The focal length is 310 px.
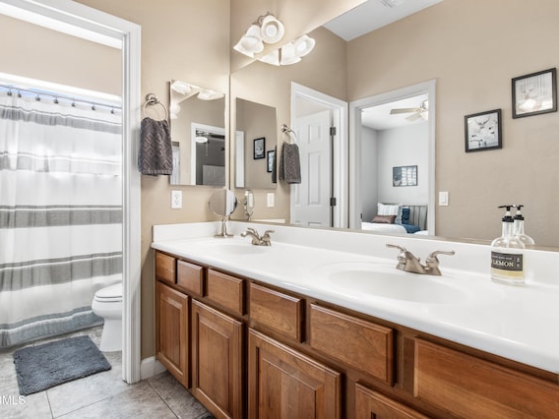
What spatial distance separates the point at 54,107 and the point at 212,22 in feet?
4.75

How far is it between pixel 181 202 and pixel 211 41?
3.74 ft

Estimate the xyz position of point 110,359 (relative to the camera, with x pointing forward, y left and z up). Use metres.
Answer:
(2.05, 1.14, -1.01)

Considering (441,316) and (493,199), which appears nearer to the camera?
(441,316)

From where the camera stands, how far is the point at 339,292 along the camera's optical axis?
2.79ft

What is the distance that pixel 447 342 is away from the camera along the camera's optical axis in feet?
2.13

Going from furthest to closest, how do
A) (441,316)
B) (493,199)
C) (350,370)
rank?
(493,199) → (350,370) → (441,316)

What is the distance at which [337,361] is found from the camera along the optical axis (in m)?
0.87

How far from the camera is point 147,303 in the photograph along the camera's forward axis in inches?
73.3

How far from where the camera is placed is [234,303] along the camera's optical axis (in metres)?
1.21

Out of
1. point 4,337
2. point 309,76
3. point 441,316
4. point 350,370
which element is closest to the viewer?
point 441,316

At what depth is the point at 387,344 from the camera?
2.42 feet

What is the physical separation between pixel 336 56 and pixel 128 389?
2146 mm

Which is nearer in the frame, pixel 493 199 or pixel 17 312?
pixel 493 199

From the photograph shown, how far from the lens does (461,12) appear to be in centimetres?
117

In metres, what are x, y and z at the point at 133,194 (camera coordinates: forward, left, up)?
(1.77, 0.85, 0.09)

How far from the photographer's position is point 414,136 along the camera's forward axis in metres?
1.28

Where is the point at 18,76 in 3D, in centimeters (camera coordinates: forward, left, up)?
(233, 202, 103)

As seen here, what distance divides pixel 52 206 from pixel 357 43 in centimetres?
251

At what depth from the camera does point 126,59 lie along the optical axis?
175 cm

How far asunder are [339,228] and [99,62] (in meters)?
2.65

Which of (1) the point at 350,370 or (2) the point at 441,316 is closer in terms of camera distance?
(2) the point at 441,316

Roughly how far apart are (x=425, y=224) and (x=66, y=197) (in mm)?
2652
